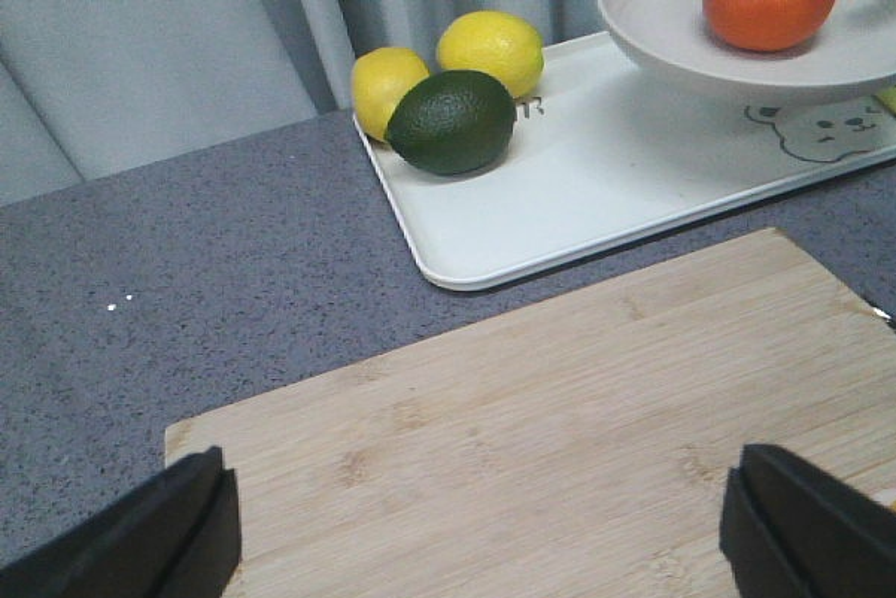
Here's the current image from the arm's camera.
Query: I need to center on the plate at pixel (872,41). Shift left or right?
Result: Right
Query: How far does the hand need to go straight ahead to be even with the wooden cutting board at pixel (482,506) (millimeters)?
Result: 152mm
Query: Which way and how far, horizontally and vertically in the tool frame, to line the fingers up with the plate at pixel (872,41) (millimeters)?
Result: Right: 238mm / up: 77mm
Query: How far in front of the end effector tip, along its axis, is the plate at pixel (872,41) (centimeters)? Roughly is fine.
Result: 37cm
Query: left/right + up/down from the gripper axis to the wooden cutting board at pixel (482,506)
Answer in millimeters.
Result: Right: 4mm / down: 97mm
